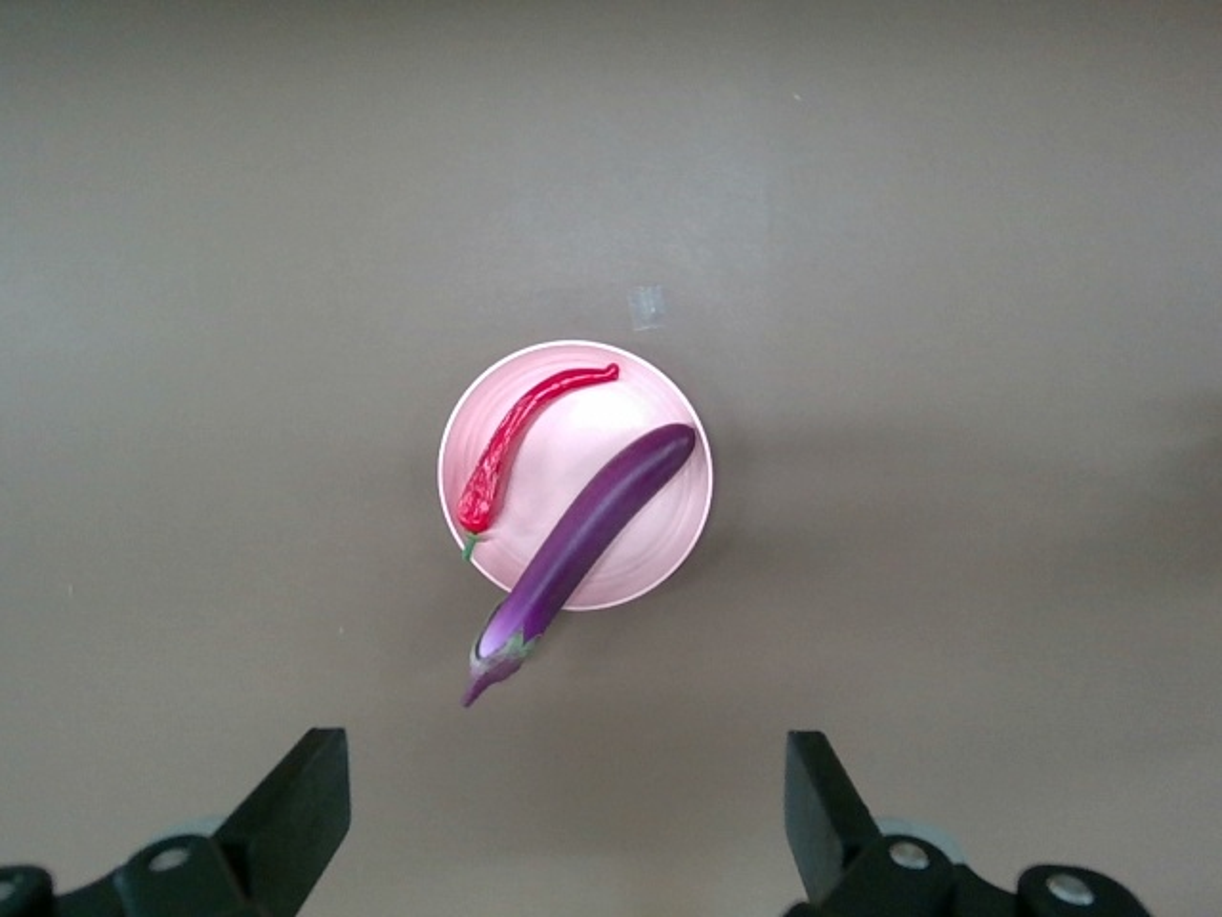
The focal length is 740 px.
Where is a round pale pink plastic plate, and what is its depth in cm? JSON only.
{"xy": [587, 425], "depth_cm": 54.0}
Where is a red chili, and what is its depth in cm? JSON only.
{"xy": [485, 486], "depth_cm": 52.6}
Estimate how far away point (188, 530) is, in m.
0.58
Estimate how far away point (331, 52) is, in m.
0.51
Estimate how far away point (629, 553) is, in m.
0.55
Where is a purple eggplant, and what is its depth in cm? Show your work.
Location: (652, 459)
Endpoints: (470, 678), (677, 422)
Apparent size = √((677 - 470)² + (678 - 422)²) = 329 px
Actual size ≈ 22.9 cm
Distance = focal length · actual size / apparent size = 740 · 22.9 / 329 = 51.5 cm
